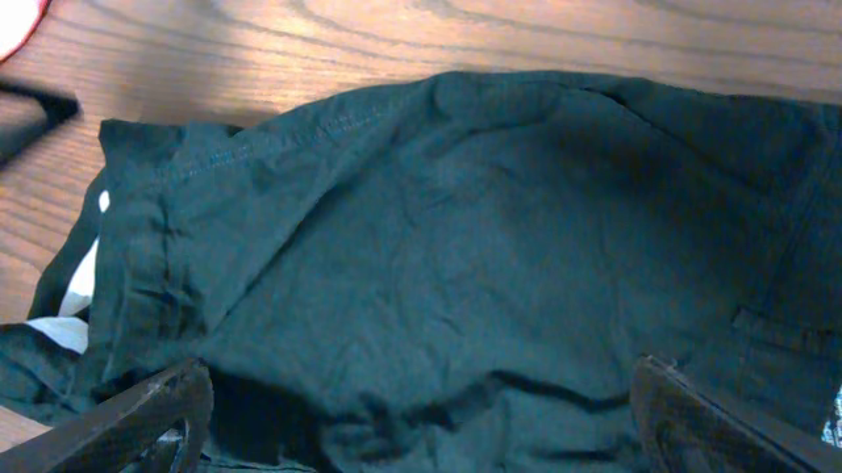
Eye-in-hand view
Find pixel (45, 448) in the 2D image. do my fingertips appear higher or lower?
higher
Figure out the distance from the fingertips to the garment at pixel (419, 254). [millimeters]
171 millimeters
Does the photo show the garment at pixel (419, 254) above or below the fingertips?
above
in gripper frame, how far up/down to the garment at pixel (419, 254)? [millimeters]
50 millimeters down
